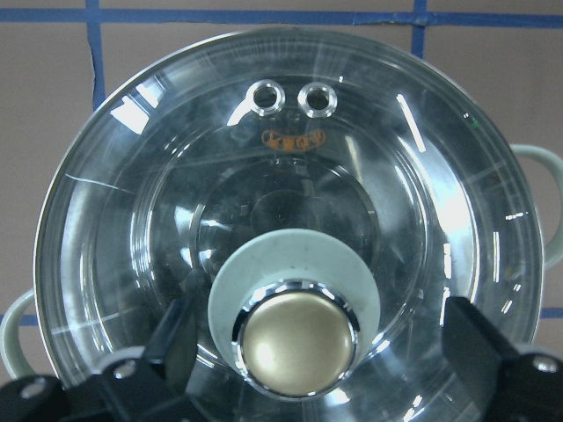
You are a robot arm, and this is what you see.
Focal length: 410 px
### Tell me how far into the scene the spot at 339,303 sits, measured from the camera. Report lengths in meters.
0.136 meters

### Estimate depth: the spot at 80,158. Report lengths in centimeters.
18.2 centimeters

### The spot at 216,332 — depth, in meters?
0.156 meters

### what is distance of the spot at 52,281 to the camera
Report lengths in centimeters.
18.7 centimeters

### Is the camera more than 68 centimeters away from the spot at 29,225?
no

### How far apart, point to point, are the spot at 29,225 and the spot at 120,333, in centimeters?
18.3 centimeters

